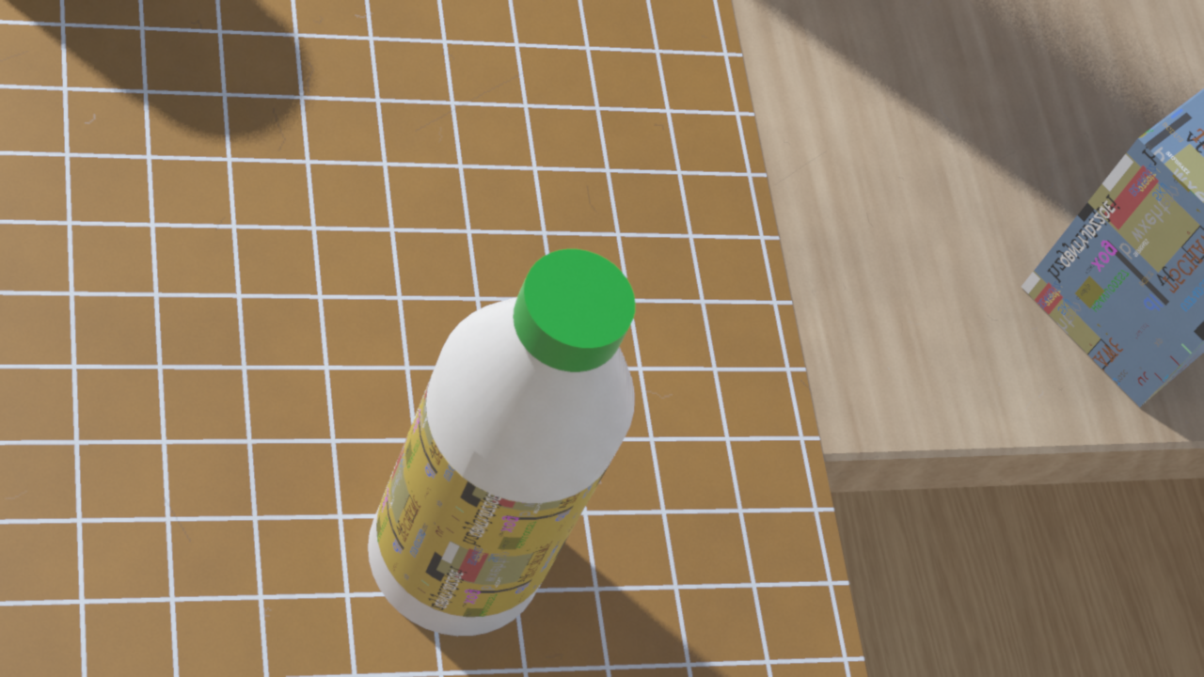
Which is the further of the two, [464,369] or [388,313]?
[388,313]

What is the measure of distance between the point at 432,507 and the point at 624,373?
0.073 m

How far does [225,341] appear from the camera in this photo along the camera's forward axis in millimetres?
758

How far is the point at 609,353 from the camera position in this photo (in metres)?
0.611

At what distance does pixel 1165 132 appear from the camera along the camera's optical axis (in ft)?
2.551

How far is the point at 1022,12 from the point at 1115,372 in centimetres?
16.5

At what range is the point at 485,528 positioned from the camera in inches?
26.13

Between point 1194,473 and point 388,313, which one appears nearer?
point 388,313

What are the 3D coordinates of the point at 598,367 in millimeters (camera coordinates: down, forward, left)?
(8, 615, 1)

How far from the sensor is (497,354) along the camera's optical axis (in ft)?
2.046

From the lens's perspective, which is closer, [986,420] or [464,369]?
[464,369]

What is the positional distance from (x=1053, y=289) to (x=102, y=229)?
335 mm

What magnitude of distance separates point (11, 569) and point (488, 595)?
0.469ft

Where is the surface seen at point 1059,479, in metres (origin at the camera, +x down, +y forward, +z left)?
(0.051, 0.845, -0.165)

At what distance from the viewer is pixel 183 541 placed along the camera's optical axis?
2.362 feet

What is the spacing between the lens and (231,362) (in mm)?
755

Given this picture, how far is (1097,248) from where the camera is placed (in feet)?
2.673

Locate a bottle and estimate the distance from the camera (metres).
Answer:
(507, 448), 0.630 metres
